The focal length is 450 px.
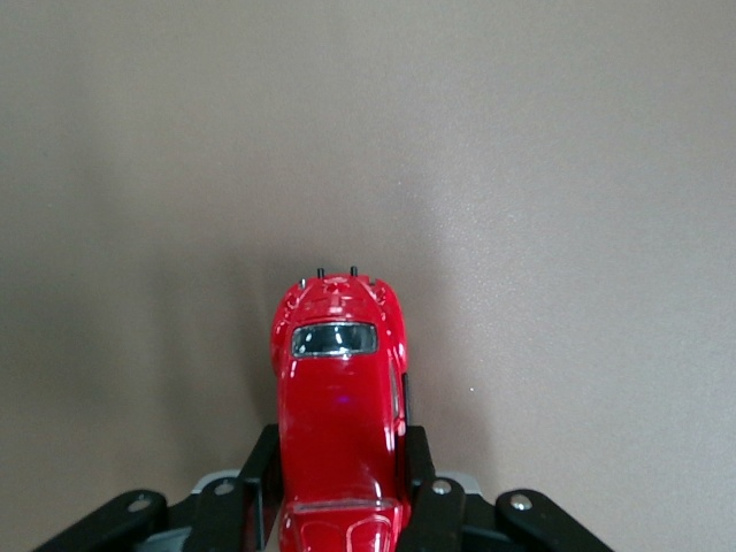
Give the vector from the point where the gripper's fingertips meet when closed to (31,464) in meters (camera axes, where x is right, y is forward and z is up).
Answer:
(-0.117, 0.002, -0.006)

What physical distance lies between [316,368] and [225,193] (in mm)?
73

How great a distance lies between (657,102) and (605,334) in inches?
3.10

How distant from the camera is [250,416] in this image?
16.0 cm

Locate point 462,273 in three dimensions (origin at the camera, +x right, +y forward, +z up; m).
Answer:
(0.031, 0.153, 0.003)

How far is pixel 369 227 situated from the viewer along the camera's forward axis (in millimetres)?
154

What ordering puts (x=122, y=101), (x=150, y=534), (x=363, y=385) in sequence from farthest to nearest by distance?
1. (x=122, y=101)
2. (x=363, y=385)
3. (x=150, y=534)

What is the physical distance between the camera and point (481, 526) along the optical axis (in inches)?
4.19

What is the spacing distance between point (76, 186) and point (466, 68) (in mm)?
145

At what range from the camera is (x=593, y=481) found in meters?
0.152

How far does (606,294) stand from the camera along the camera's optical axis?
0.491 ft

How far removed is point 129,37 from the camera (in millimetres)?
157

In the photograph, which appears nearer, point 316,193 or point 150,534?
point 150,534

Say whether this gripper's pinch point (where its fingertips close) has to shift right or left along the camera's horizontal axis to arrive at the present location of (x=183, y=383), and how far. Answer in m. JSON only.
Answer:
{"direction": "left", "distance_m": 0.058}

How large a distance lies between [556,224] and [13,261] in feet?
0.643

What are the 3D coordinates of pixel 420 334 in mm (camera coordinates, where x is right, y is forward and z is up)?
(17, 154, -18)

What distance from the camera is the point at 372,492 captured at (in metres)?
0.127

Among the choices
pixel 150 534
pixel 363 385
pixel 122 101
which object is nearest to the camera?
pixel 150 534

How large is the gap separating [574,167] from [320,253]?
0.091 metres

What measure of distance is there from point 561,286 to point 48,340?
18.6 centimetres

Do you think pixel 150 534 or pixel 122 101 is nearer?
pixel 150 534

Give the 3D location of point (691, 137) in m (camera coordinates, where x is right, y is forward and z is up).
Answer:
(0.106, 0.146, 0.048)

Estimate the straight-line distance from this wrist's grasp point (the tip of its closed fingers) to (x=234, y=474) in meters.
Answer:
0.043

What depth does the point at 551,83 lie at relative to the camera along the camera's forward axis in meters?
0.148

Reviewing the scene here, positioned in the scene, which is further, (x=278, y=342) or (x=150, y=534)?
(x=278, y=342)

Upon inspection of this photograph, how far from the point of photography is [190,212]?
15.9 cm
